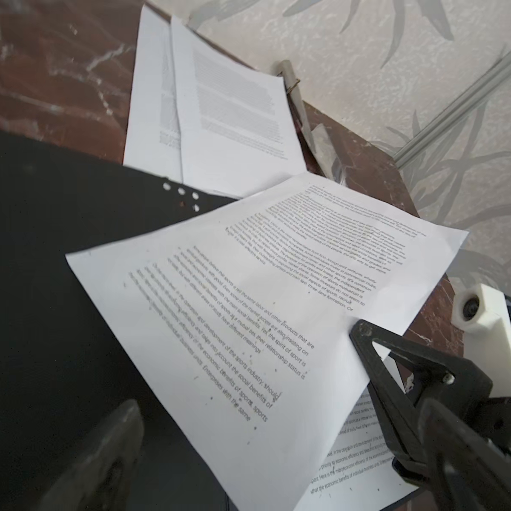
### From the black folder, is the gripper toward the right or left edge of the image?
right

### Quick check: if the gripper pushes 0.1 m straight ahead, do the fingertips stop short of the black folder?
No

